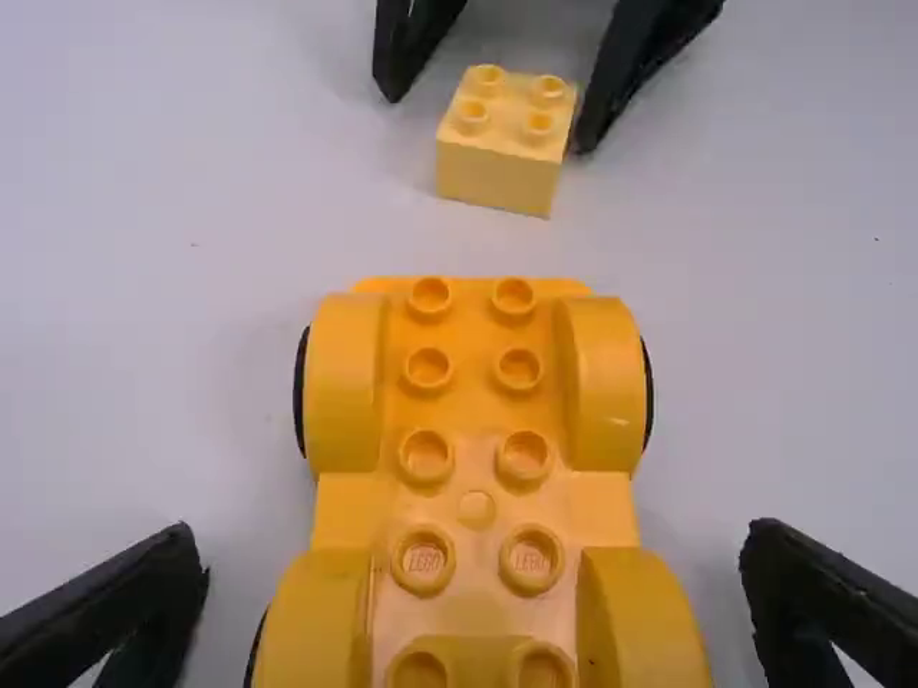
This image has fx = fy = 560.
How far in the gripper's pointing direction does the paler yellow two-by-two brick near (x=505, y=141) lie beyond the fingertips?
81 mm

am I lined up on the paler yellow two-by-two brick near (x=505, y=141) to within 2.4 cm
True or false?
false

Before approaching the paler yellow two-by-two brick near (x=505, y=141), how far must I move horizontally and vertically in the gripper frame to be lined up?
right 8 mm, up 58 mm

